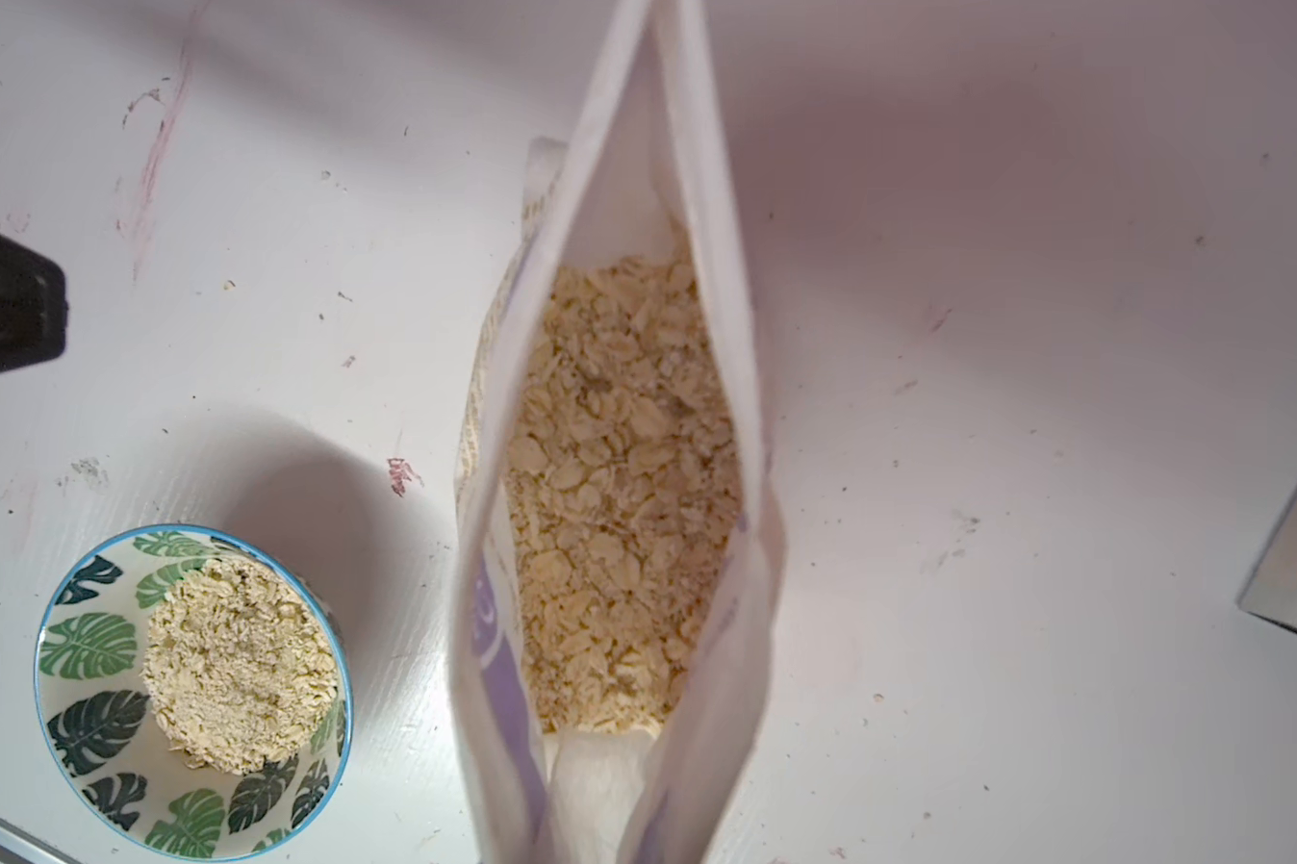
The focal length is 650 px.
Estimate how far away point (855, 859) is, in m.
0.288
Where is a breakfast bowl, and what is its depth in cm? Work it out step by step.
Location: (92, 643)
Opposite edges: (185, 524), (201, 861)
Size in pixels = √((201 − 185)² + (861 − 524)²) = 337 px
True size ≈ 12.2 cm
Depth = focal length × true size ÷ size in pixels = 650 × 12.2 ÷ 337 = 23.5 cm
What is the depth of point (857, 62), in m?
0.248
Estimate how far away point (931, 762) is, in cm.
28.0
